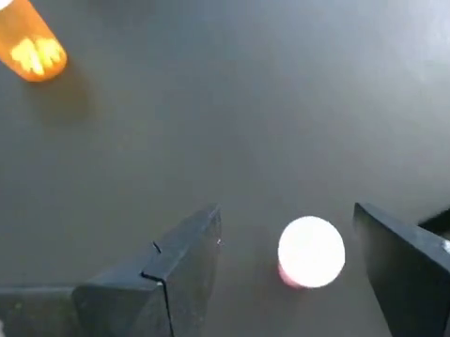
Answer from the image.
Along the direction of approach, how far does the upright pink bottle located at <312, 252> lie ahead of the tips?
0.8 cm.
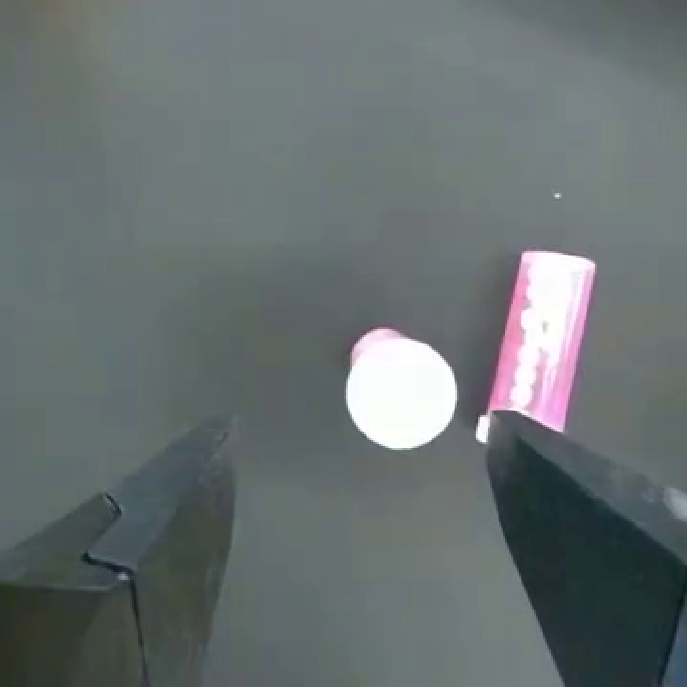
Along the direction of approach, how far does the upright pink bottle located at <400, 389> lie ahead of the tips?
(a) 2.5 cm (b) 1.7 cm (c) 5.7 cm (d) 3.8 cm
d
